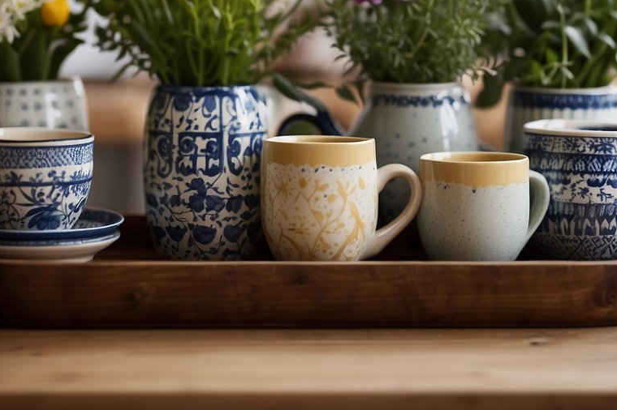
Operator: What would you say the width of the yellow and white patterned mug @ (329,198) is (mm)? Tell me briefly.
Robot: roughly 105 mm
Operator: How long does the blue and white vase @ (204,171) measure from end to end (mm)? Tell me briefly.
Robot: It measures roughly 121 mm.
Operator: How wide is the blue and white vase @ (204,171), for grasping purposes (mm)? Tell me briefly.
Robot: About 81 mm across.
